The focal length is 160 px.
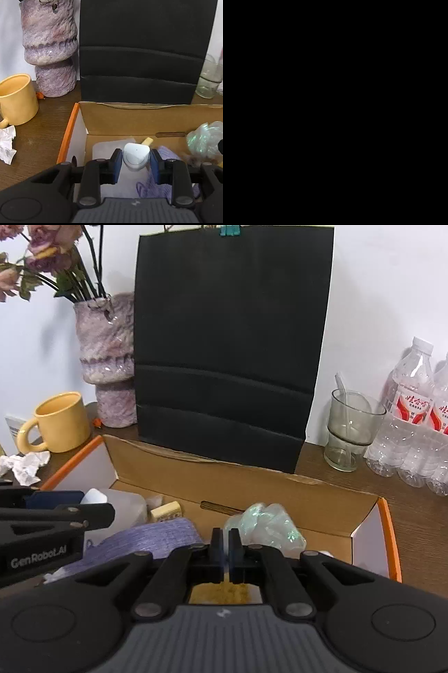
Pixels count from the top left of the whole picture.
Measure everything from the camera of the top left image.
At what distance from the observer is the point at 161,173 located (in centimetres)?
9.3

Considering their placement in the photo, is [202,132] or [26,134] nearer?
[202,132]

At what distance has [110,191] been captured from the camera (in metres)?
0.160

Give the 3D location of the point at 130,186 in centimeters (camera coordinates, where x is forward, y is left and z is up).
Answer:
(15.8, -1.8, -7.8)

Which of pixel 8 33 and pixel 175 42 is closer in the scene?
pixel 175 42

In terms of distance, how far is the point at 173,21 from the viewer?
9.94 inches

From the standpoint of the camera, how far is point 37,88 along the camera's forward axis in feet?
1.364

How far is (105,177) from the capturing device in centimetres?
9.8

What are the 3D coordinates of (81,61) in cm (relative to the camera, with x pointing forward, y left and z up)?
(31.6, 6.2, 9.9)

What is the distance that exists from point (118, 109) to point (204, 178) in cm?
19.1

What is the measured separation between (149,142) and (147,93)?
0.437 ft

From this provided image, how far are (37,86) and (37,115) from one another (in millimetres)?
89

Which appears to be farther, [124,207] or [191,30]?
[191,30]

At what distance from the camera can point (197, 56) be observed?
0.921 feet

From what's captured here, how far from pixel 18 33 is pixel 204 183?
54.3 cm

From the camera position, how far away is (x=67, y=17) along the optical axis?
0.288 metres

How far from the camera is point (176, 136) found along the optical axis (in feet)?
0.934
